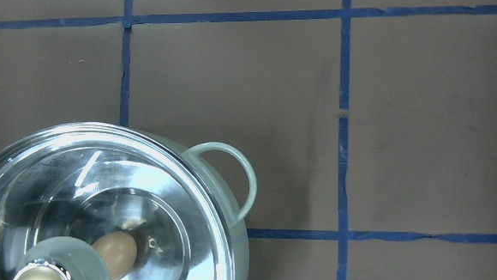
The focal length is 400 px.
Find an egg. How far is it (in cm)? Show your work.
Location: (116, 246)
Edge pixels: (109, 234), (128, 272)
Size in the image = sqrt((128 - 109)^2 + (272 - 234)^2) = 42 px
Real size ≈ 4.2 cm
Depth = focal length * real size / size in the image = 400 * 4.2 / 42 = 40.0 cm
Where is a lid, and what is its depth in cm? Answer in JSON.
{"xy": [84, 182], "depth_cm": 38.7}
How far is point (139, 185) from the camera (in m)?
0.390
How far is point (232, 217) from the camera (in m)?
0.313
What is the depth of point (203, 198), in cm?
30.8
